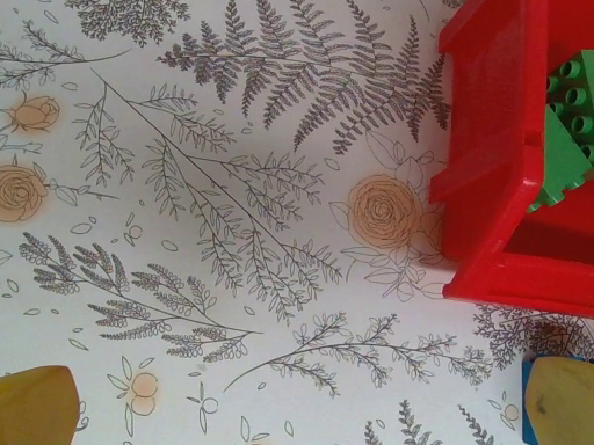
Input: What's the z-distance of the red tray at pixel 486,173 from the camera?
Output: Roughly 18 cm from the viewpoint.
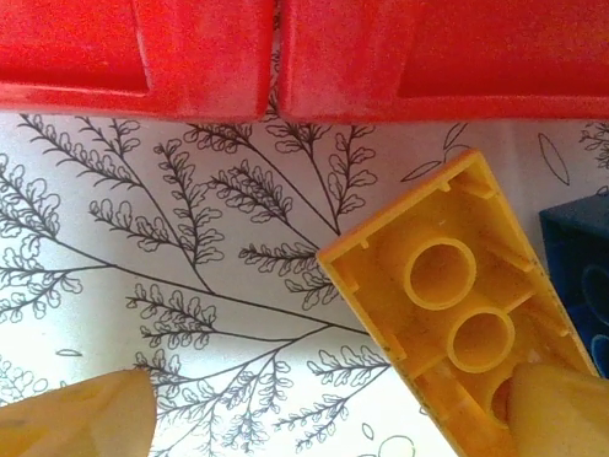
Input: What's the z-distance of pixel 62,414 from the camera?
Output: Roughly 7 cm from the viewpoint.
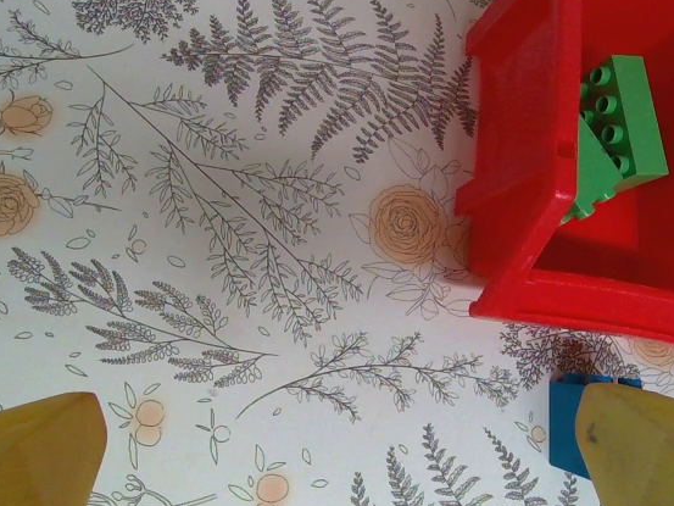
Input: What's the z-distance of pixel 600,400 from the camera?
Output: Roughly 9 cm from the viewpoint.
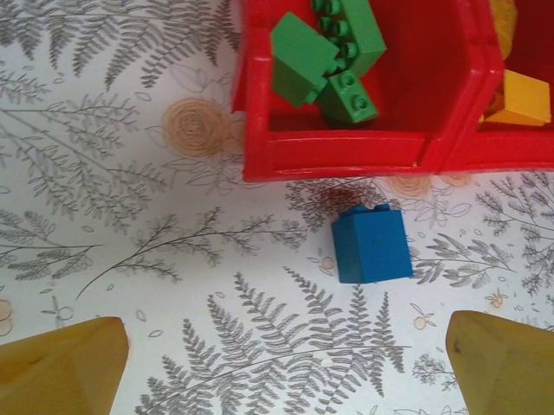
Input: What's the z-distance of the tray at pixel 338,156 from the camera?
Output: Roughly 19 cm from the viewpoint.
